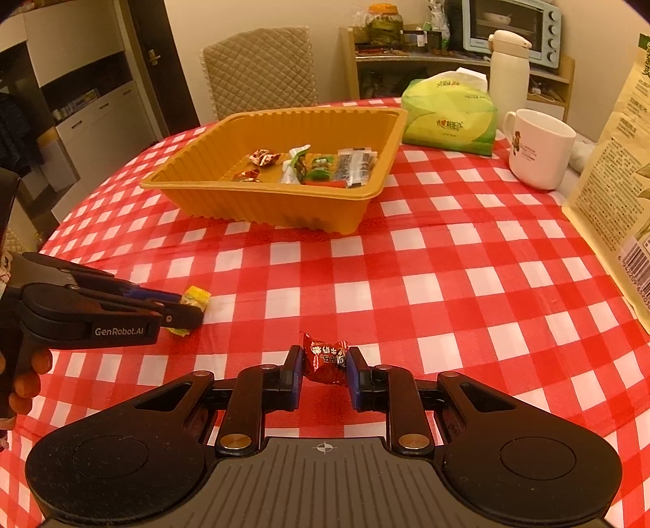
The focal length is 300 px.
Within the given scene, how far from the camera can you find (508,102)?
358 millimetres

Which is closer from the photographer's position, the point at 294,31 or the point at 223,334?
the point at 223,334

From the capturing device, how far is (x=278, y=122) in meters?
0.389

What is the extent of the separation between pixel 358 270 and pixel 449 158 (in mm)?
230

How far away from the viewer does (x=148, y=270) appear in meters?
0.286

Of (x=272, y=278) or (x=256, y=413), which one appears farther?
(x=272, y=278)

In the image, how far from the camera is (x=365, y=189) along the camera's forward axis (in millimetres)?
214

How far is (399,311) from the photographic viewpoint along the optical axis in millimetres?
219

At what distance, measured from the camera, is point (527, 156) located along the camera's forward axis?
0.277m

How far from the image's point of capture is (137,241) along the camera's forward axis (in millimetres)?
330

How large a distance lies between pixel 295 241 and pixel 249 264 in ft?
0.154

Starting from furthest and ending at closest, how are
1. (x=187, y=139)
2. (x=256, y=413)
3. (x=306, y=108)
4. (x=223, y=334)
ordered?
(x=187, y=139) → (x=306, y=108) → (x=223, y=334) → (x=256, y=413)

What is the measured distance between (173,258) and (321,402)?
0.216 metres

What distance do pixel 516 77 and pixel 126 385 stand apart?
0.624m

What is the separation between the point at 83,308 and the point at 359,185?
26.8cm

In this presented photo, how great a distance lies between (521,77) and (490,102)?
12.6cm

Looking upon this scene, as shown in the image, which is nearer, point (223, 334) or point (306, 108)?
point (223, 334)

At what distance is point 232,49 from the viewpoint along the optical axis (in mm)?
866

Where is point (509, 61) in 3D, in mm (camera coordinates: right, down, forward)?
(282, -336, 307)

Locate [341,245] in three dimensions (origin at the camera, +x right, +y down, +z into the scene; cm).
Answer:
(1.4, -3.1, 26.8)

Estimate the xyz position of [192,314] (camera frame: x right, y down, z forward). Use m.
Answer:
(-0.098, 0.025, 0.209)

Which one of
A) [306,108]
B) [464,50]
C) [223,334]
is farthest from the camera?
[464,50]

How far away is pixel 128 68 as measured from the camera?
78.04 inches
